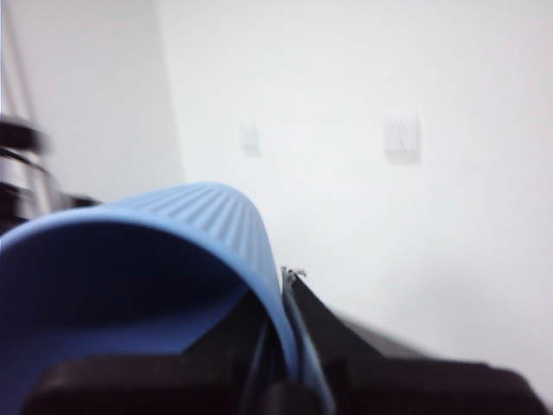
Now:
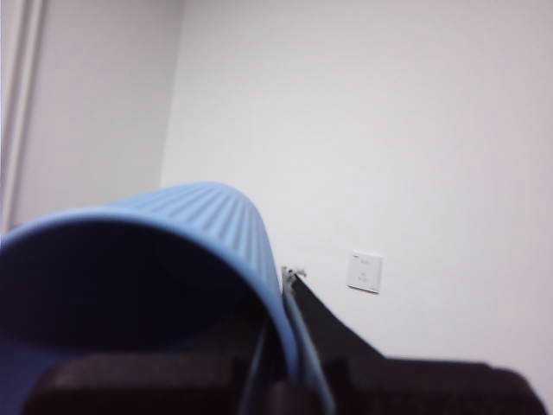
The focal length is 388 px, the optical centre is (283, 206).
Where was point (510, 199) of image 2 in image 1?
out of view
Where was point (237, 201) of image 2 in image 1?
moved
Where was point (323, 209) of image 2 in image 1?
[351, 78]
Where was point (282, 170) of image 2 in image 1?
[299, 42]
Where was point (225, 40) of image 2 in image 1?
out of view
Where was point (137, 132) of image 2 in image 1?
[137, 35]
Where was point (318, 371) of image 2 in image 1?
on the gripper
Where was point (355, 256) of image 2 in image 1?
[393, 125]
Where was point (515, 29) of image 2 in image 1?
out of view
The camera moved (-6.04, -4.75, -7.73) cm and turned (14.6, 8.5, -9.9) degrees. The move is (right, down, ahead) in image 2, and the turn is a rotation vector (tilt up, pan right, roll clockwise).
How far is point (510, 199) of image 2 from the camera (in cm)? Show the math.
In image 1: out of view, so can't triangulate
Estimated depth ≈ 81.7 cm
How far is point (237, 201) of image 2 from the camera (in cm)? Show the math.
In image 1: it moved, so can't triangulate
Estimated depth ≈ 16.0 cm
